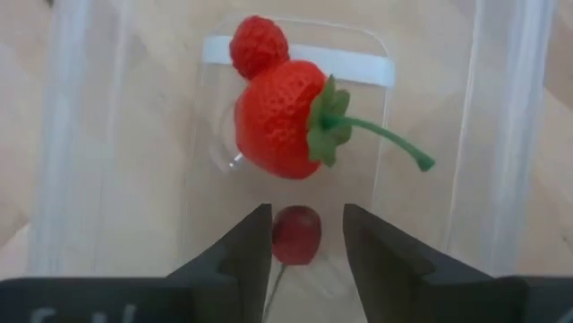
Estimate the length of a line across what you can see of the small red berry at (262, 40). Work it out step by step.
Actual size ≈ 2.1 cm
Opposite edges: (231, 57), (282, 31)
Size in pixels = sqrt((282 - 231)^2 + (57 - 31)^2) = 57 px
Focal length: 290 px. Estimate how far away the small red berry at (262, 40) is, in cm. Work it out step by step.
Distance from the camera = focal length * actual size / size in pixels = 290 * 2.1 / 57 = 10.7 cm
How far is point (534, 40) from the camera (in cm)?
12.4
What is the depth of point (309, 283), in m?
0.131
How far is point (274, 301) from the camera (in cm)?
13.2
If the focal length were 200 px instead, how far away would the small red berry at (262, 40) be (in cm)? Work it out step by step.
Distance from the camera = focal length * actual size / size in pixels = 200 * 2.1 / 57 = 7.4 cm
